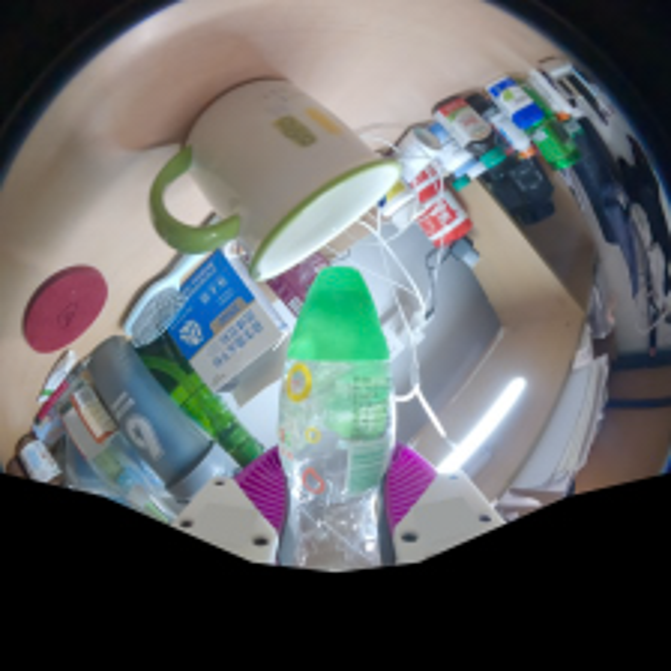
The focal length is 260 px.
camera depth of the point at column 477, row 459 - 29.9 cm
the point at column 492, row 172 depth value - 34.7 cm
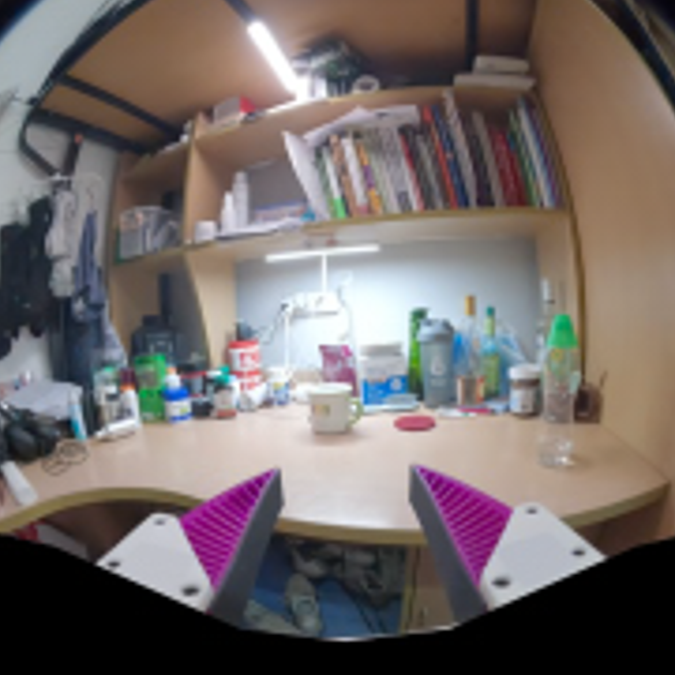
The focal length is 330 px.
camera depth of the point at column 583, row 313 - 58.8 cm
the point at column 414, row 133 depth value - 69.5 cm
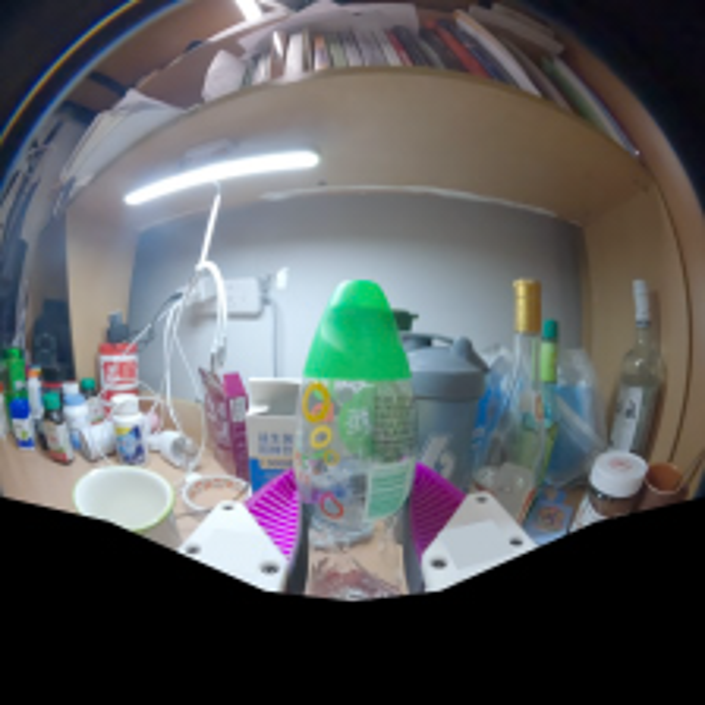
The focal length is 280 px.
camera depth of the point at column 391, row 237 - 50.7 cm
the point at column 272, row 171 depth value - 31.8 cm
